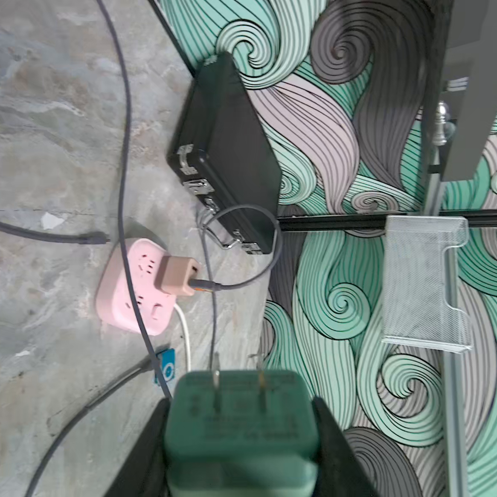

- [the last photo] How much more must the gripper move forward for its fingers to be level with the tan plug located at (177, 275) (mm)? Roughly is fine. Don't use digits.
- two hundred twenty-five millimetres
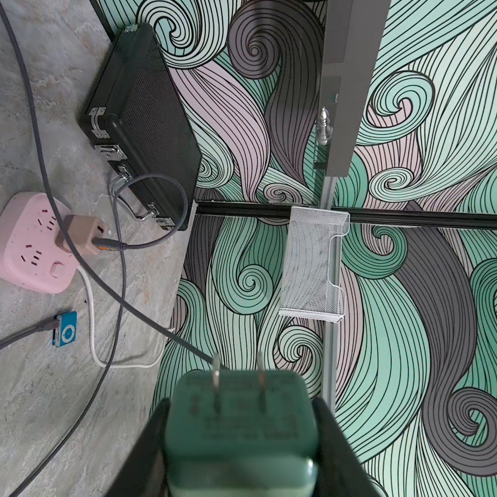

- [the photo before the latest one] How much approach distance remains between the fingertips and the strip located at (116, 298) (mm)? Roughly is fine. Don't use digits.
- one hundred eighty-four millimetres
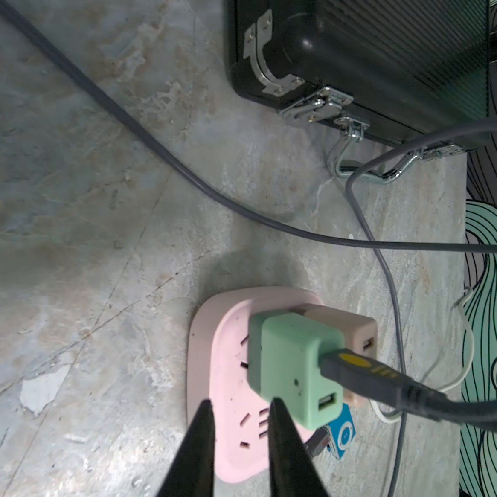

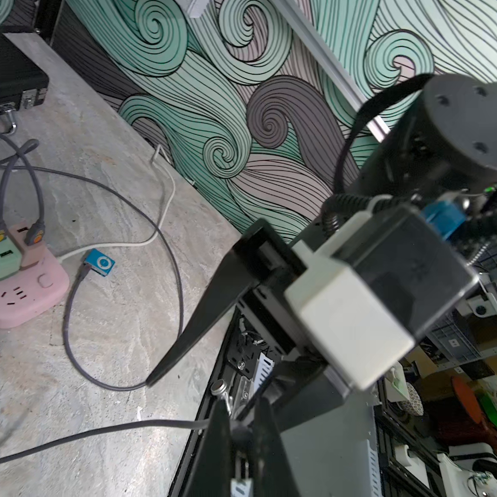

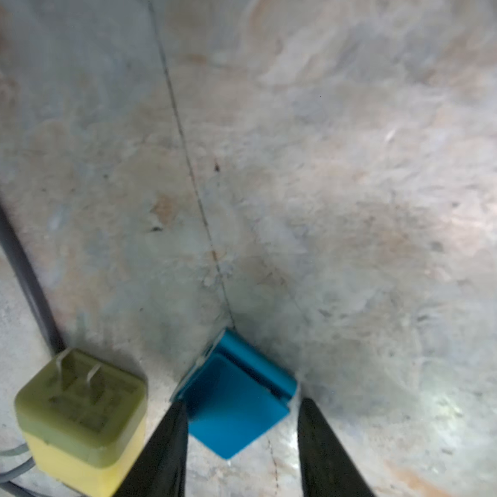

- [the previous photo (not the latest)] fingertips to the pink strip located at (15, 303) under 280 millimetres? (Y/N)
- N
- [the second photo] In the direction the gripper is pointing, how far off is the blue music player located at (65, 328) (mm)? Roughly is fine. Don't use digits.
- two hundred forty millimetres
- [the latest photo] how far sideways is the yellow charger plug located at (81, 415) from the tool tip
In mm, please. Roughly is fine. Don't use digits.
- left by fifty-six millimetres
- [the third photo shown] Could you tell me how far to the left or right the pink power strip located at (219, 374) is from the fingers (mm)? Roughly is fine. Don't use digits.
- left by twelve millimetres
